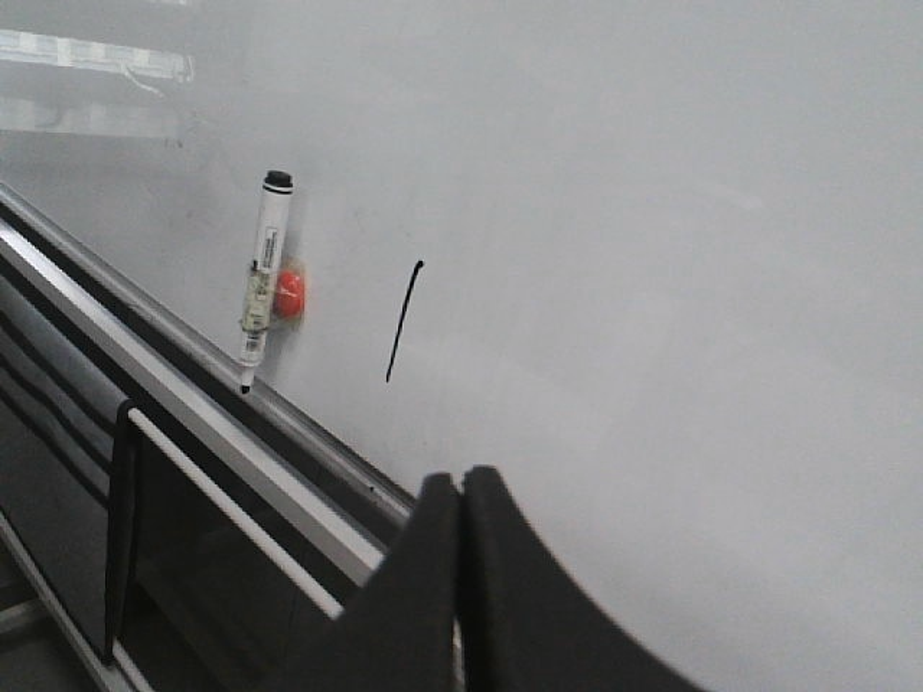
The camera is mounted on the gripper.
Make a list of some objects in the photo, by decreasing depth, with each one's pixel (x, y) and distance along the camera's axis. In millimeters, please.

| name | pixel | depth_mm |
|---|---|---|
| red ball | [290, 294] | 400 |
| white marker pen | [277, 186] | 372 |

